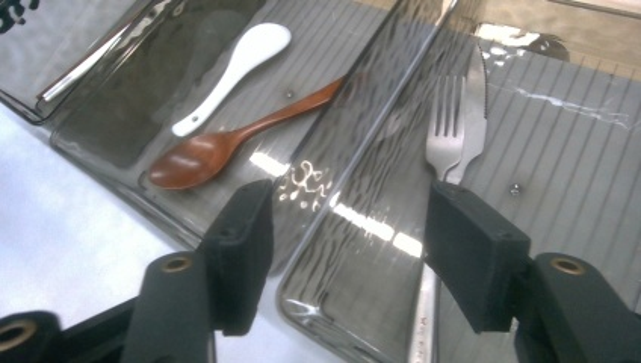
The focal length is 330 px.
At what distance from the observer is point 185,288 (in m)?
0.06

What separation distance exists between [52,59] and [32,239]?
18.0cm

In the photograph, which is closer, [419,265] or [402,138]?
[419,265]

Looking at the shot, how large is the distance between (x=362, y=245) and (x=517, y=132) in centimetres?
13.1

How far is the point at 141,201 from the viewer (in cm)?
26.3

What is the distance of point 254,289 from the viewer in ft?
0.27

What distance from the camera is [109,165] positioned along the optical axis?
0.28m

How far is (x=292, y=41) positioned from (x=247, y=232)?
0.26 metres

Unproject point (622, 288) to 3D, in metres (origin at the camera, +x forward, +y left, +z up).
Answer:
(0.179, -0.166, -0.058)

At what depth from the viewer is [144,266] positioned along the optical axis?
24.3cm

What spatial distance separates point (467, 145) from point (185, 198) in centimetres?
21.1

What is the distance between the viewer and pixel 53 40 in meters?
0.32

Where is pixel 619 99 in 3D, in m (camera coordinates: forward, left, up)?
(0.218, -0.199, 0.055)

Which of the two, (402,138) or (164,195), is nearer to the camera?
(402,138)

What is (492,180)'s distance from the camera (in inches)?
8.40

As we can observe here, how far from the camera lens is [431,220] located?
0.307 feet

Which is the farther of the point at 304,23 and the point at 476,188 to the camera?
the point at 304,23

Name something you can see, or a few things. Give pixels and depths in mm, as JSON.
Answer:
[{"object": "fork", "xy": [445, 129], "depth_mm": 231}, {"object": "knife", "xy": [478, 114], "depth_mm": 229}]
